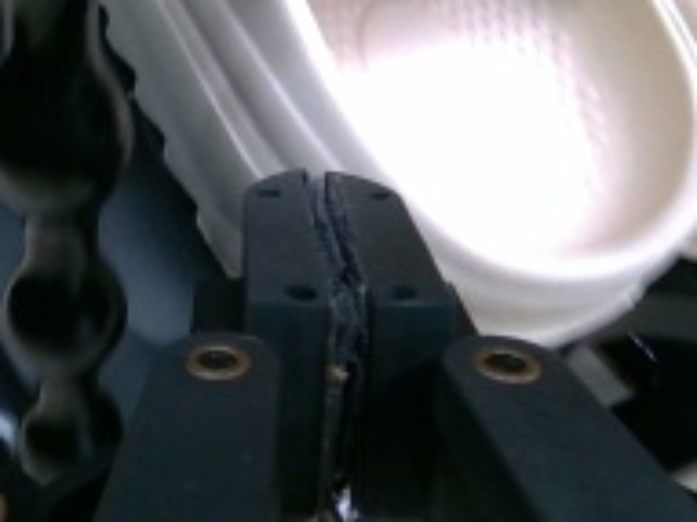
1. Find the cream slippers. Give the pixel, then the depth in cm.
[494, 38], 16.9 centimetres
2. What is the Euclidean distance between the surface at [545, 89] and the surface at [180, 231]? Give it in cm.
8.1 centimetres
